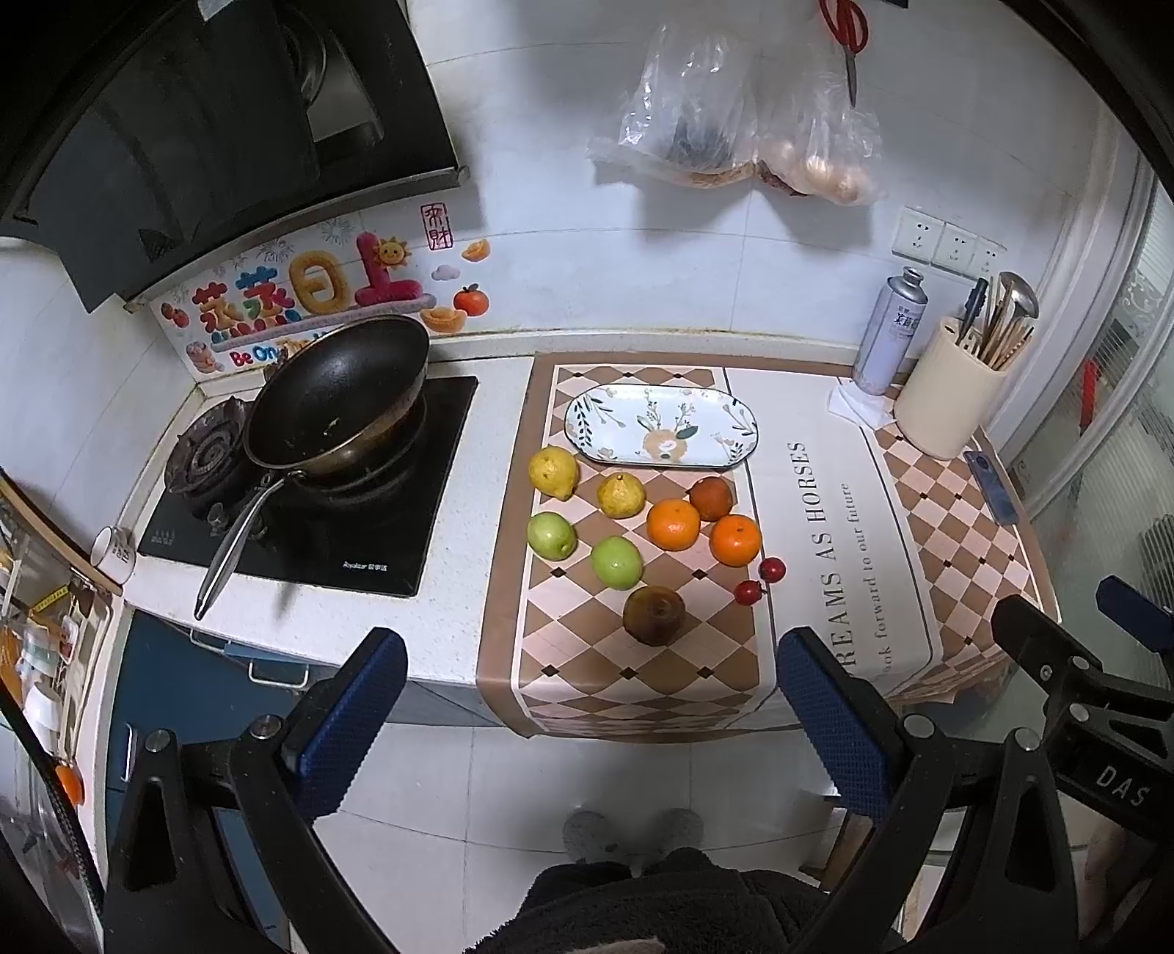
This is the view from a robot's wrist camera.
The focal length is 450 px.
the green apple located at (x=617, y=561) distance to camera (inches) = 19.1
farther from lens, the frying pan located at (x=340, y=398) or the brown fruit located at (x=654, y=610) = frying pan
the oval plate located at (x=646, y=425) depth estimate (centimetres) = 64.6
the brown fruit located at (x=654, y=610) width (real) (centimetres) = 6.4
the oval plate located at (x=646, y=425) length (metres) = 0.278
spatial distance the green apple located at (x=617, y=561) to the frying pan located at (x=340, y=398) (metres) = 0.514
